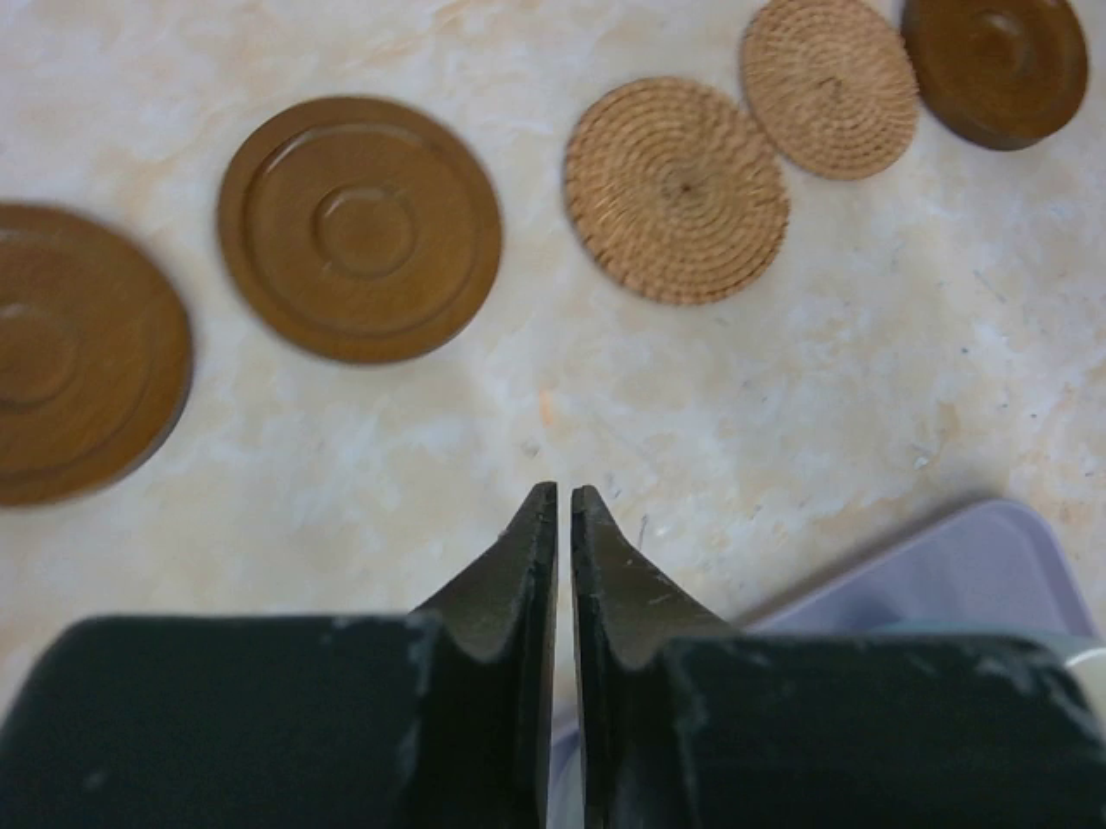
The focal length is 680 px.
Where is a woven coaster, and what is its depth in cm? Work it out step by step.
Location: (674, 182)
Opposite edges: (605, 98), (744, 284)
Size in the image = √((744 - 605)² + (284 - 98)²) = 232 px
Real size ≈ 10.5 cm
Distance = focal length × real size / size in the image = 680 × 10.5 / 232 = 30.8 cm
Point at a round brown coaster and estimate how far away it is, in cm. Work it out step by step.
Location: (94, 323)
Opposite edges: (95, 225), (95, 484)
Size in the image = 484 - 225 = 259 px
Real size ≈ 9.4 cm
Distance = focal length × real size / size in the image = 680 × 9.4 / 259 = 24.7 cm
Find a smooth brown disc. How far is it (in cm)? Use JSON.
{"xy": [999, 64], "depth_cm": 35.3}
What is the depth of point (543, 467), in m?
0.28
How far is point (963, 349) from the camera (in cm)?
33.4
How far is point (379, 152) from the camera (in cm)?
27.0
